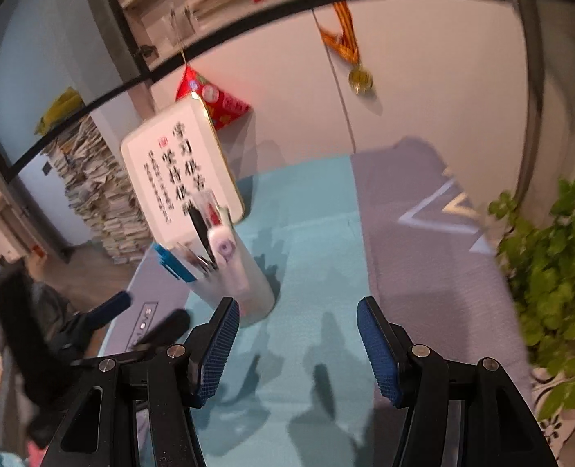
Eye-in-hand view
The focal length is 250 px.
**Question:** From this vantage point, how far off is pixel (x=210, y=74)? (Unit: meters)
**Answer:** Roughly 0.538 m from the viewpoint.

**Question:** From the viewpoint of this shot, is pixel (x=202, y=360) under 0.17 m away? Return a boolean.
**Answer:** True

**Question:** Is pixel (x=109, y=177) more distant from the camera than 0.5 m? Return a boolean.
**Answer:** True

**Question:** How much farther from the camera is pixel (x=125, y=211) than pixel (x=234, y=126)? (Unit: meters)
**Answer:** 0.445 m.

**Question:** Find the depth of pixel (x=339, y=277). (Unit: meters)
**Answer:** Roughly 0.276 m from the viewpoint.

